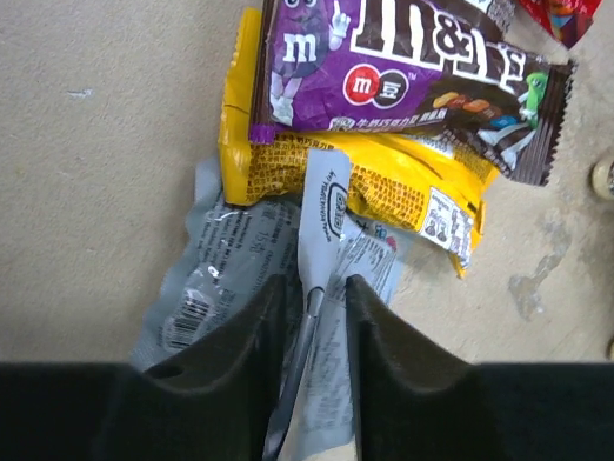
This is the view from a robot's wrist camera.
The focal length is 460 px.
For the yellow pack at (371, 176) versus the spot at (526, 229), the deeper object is the spot at (526, 229).
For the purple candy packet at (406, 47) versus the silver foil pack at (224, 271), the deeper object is the silver foil pack.
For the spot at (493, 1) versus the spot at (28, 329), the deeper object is the spot at (493, 1).
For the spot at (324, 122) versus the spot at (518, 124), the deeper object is the spot at (518, 124).
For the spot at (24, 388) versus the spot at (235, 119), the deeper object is the spot at (235, 119).
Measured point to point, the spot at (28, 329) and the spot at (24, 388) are 13.2 centimetres apart.
